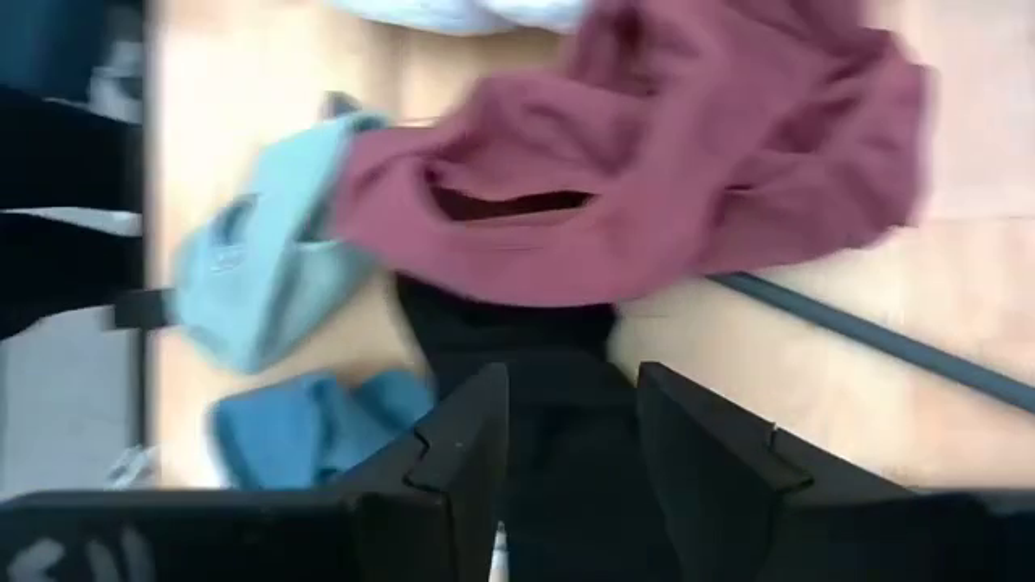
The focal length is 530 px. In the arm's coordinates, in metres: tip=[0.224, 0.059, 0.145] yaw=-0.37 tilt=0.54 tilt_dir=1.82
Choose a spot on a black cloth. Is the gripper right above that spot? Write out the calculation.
Black cloth: pixel (557, 364)
Where the gripper would land: (642, 354)
Offset right in the picture ≈ -0.028 m
Offset up in the picture ≈ -0.002 m
Picture right, in the arm's axes = (cos(yaw), sin(yaw)) = (cos(-0.37), sin(-0.37)) = (0.932, -0.362)
Picture up, in the arm's axes = (-sin(yaw), cos(yaw)) = (0.362, 0.932)
Move = offset right * picture right + offset up * picture up = -0.028 * (0.932, -0.362) + (-0.002) * (0.362, 0.932) = (-0.027, 0.008) m
New position = tip + move = (0.224, 0.059) + (-0.027, 0.008) = (0.197, 0.067) m
Length of the move = sqrt((-0.027)^2 + 0.008^2) = 0.028 m
Lined up (within 0.02 m)? 0.028 >= 0.02, so no
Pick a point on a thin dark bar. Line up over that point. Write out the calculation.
Thin dark bar: pixel (875, 330)
Where the gripper would land: (642, 354)
Offset right in the picture ≈ 0.096 m
Offset up in the picture ≈ 0.012 m
Picture right, in the arm's axes = (cos(yaw), sin(yaw)) = (cos(-0.37), sin(-0.37)) = (0.932, -0.362)
Picture up, in the arm's axes = (-sin(yaw), cos(yaw)) = (0.362, 0.932)
Move = offset right * picture right + offset up * picture up = 0.096 * (0.932, -0.362) + 0.012 * (0.362, 0.932) = (0.094, -0.024) m
New position = tip + move = (0.224, 0.059) + (0.094, -0.024) = (0.318, 0.035) m
Length of the move = sqrt(0.094^2 + (-0.024)^2) = 0.097 m
Lined up to begin with (within 0.02 m)? 0.097 >= 0.02, so no
